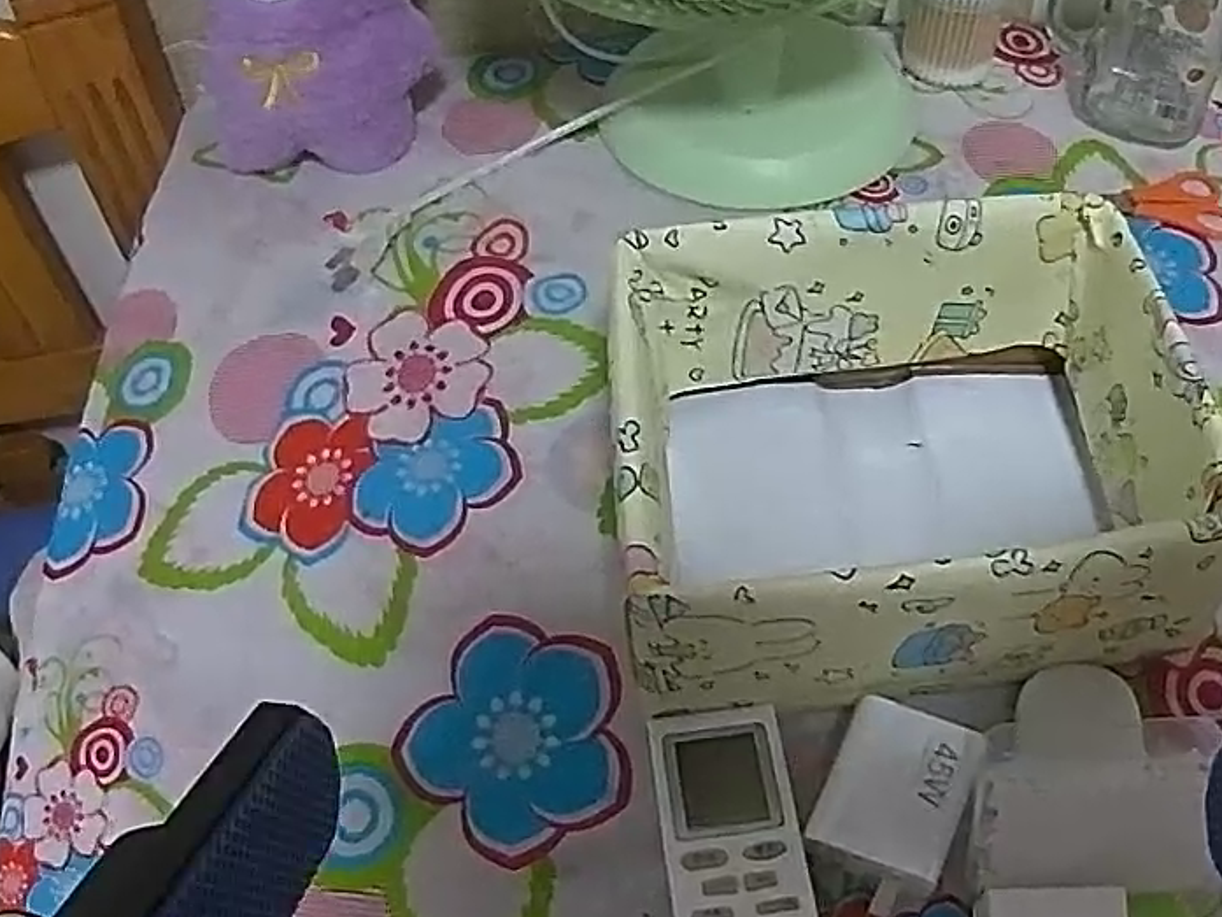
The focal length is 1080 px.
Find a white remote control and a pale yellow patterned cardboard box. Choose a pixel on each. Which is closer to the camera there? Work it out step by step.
White remote control: at (740, 898), depth ≈ 30.5 cm
Pale yellow patterned cardboard box: at (866, 288), depth ≈ 41.2 cm
Depths: 30.5 < 41.2
Closer: white remote control
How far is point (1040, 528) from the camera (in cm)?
41.6
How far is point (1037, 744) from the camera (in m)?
0.352
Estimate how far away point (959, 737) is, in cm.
34.3
